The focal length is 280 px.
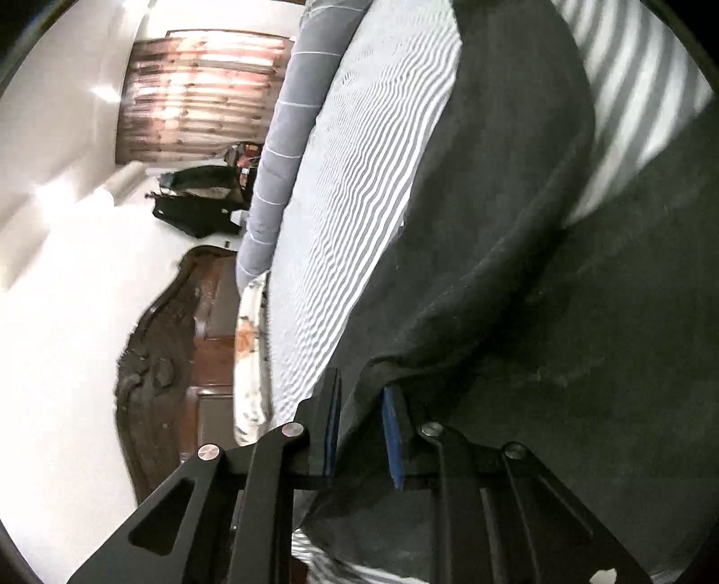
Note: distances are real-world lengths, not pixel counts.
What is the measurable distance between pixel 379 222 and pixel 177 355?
1.442m

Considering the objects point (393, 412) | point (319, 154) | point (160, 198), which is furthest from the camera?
point (160, 198)

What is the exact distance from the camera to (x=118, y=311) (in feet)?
4.124

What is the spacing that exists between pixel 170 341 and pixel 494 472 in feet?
5.441

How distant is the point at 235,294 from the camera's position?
157.4cm

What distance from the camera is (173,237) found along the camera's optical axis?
1906 mm

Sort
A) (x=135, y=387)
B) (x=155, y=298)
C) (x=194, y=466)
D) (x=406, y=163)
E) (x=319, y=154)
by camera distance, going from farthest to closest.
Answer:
(x=155, y=298) → (x=135, y=387) → (x=319, y=154) → (x=406, y=163) → (x=194, y=466)

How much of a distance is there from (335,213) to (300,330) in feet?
0.747

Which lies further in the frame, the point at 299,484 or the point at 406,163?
the point at 406,163

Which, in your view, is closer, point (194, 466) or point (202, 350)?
point (194, 466)

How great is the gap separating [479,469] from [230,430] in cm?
125.1

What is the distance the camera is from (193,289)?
5.189ft

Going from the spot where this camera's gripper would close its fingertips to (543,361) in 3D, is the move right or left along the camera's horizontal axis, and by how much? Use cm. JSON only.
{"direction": "right", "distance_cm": 8.5}

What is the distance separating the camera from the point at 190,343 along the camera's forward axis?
1.323 metres

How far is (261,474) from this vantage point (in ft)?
0.198

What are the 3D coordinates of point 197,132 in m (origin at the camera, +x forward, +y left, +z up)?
(2.464, 1.941, 2.100)

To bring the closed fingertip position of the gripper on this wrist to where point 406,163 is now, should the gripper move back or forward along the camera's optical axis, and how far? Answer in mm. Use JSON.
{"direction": "forward", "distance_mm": 110}

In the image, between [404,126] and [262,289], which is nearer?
[404,126]

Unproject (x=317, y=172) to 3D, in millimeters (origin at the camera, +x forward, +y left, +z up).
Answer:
(583, 91, 306)

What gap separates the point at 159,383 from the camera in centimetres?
112.2

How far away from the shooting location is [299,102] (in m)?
0.704

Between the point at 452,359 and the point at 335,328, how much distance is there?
0.798 feet

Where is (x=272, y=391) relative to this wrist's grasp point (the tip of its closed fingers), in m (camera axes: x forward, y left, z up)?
(0.598, 0.239, -0.205)

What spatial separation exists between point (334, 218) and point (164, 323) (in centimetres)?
147.9

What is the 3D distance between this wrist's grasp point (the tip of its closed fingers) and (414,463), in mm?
62

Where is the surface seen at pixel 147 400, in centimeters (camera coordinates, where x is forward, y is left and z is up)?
(103.6, 105.4, -48.3)

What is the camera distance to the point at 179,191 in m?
1.924
